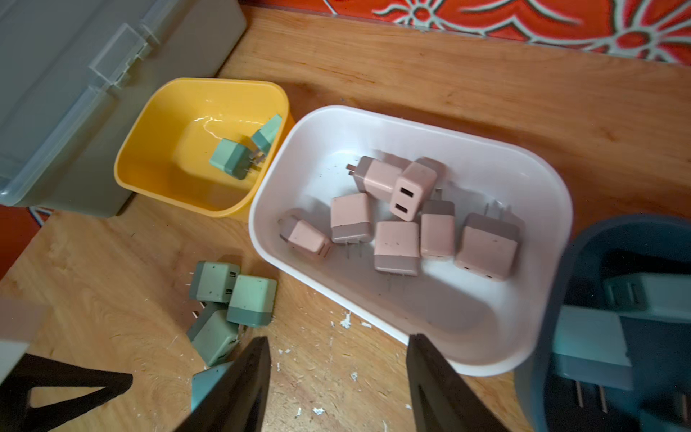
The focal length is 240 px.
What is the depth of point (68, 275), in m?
0.383
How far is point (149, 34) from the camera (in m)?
0.326
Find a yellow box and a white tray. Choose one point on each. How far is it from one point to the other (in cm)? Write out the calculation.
Yellow box: pixel (195, 111), depth: about 38.9 cm
White tray: pixel (478, 317), depth: about 21.4 cm
Gap across the image: about 42.5 cm
Depth gap = 38.9 - 21.4 = 17.5 cm
Distance = sqrt(gap across the image^2 + depth gap^2) = sqrt(42.5^2 + 17.5^2) = 46.0 cm
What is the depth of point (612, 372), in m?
0.158
